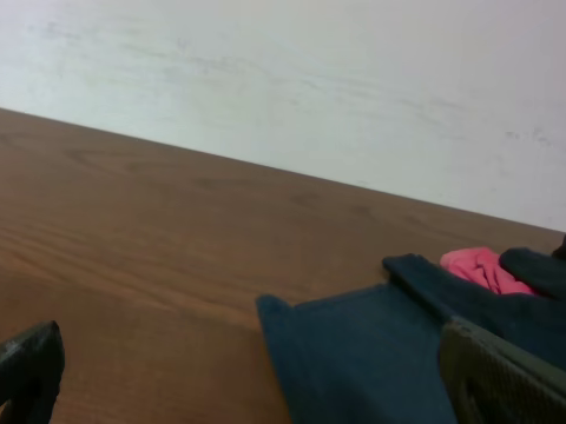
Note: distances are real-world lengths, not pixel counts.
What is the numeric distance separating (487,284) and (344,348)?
0.19 m

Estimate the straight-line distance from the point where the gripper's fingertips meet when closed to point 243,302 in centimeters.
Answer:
26.0

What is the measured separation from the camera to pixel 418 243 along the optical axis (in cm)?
50.9

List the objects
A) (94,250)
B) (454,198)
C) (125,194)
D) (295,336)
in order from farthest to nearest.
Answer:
(454,198) → (125,194) → (94,250) → (295,336)

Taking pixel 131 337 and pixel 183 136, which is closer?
pixel 131 337

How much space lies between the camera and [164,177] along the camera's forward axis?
1.703 feet

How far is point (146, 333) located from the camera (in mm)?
293

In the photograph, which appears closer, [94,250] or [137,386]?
[137,386]

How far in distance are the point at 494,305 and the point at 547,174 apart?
1.023 feet

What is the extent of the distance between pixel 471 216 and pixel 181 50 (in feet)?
1.65

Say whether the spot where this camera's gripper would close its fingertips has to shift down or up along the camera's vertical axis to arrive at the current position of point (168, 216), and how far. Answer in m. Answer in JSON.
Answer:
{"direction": "up", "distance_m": 0.030}

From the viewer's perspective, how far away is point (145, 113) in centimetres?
58.9

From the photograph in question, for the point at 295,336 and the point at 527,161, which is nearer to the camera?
the point at 295,336

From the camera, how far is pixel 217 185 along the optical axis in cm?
53.1

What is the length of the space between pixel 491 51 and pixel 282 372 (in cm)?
48.3

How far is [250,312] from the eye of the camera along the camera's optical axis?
339 millimetres

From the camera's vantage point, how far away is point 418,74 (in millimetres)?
535

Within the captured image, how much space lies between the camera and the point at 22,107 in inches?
23.80

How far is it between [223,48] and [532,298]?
0.47 meters

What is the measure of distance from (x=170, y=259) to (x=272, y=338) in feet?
0.44

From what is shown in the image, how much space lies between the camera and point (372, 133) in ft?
1.89

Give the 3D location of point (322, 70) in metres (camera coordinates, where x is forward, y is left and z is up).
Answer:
(0.536, -0.054, 0.197)

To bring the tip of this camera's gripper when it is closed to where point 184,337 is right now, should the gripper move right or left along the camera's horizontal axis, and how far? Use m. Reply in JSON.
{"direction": "left", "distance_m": 0.069}

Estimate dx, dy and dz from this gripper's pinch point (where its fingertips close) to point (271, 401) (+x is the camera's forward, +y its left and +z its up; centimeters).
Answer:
(17.5, -0.1, -9.9)

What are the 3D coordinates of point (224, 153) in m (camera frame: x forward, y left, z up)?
(0.609, 0.095, 0.094)

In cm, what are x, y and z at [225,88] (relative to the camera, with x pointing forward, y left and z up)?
(55.9, 8.5, 18.2)

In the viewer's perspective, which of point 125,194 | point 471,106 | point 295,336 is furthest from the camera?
point 471,106
